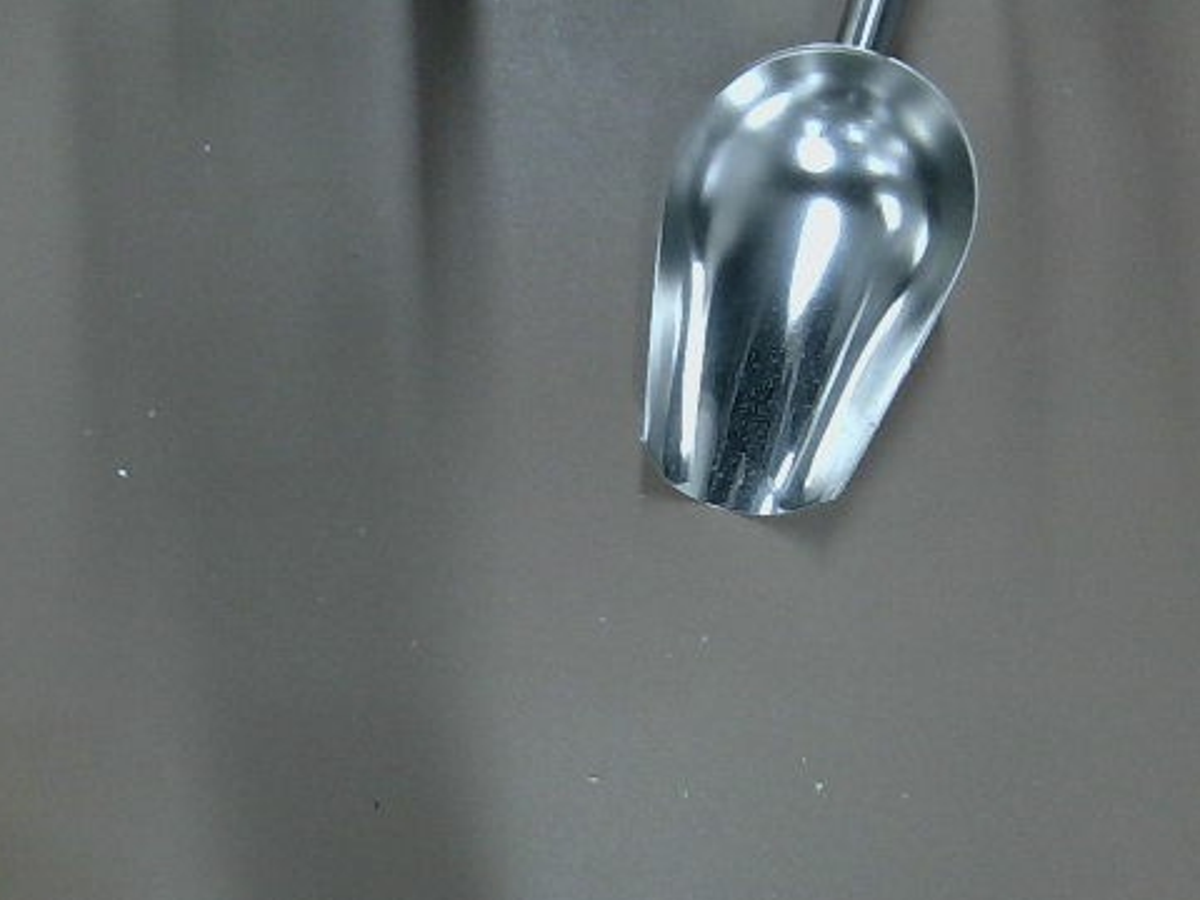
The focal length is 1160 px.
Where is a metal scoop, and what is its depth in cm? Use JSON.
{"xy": [818, 221], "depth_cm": 37.4}
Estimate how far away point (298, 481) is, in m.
0.410
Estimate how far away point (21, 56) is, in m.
0.413
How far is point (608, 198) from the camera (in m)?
0.407
